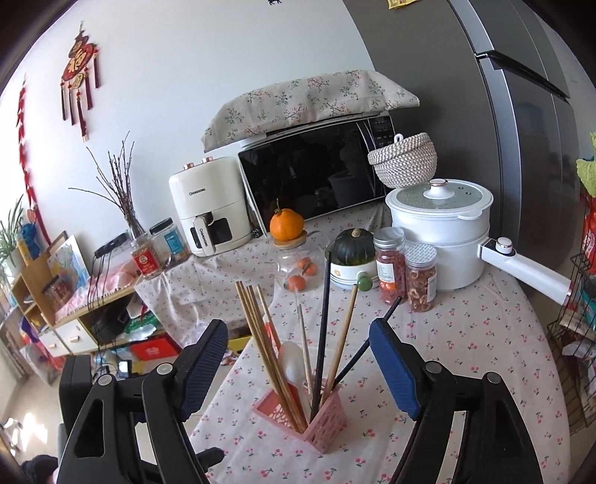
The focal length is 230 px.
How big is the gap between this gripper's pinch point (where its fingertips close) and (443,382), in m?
0.085

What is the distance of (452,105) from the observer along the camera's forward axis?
0.429m

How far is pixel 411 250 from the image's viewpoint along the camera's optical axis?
0.365 meters

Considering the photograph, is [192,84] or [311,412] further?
[192,84]

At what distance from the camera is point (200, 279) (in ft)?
2.287

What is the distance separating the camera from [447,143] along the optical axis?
53.5cm

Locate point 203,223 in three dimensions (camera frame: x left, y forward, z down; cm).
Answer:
(27.0, 59.5, -10.7)

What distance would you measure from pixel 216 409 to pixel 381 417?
273mm

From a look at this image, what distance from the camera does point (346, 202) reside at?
25.20 inches

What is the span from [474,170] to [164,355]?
4.662 feet

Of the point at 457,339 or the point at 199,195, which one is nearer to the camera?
the point at 457,339

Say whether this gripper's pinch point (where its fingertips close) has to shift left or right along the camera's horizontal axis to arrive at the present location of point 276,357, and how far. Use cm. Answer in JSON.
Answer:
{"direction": "left", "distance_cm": 2.8}

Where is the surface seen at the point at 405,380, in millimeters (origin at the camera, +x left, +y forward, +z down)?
(-38, 68, 42)

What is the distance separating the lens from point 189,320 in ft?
2.455

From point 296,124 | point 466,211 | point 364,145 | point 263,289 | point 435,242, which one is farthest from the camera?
point 263,289

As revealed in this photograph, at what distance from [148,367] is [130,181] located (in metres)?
0.880

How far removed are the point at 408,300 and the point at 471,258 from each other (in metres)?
0.149

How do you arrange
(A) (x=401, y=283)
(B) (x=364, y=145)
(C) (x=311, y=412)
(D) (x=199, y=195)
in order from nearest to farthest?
(C) (x=311, y=412) < (A) (x=401, y=283) < (B) (x=364, y=145) < (D) (x=199, y=195)

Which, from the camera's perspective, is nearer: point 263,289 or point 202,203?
point 202,203

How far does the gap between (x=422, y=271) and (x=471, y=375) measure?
19.3 cm

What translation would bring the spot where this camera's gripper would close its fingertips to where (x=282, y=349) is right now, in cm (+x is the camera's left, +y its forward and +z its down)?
(2.2, 12.4, 6.4)

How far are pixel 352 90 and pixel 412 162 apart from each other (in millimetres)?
267

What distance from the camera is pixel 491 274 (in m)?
0.377

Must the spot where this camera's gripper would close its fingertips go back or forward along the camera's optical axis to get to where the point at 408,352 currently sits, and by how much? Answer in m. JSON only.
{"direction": "back", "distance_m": 0.051}

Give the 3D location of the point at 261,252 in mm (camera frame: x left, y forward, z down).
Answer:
(120, 705, -31)

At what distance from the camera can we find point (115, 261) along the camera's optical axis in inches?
33.58

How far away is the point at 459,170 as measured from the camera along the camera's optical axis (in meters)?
0.542
